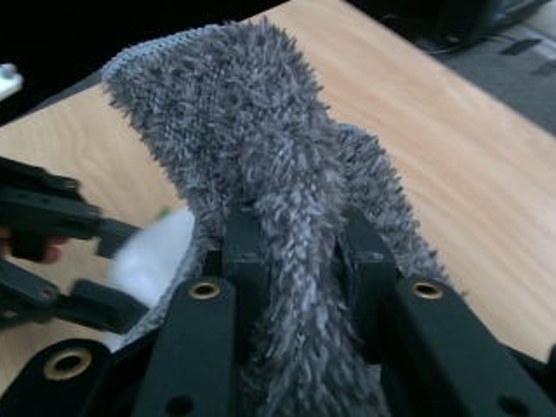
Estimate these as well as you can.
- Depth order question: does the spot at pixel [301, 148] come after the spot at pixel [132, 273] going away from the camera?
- no
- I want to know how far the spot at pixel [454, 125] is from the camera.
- 352 millimeters
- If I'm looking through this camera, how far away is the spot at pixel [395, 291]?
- 72 millimeters
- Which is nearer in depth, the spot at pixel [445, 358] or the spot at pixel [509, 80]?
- the spot at pixel [445, 358]
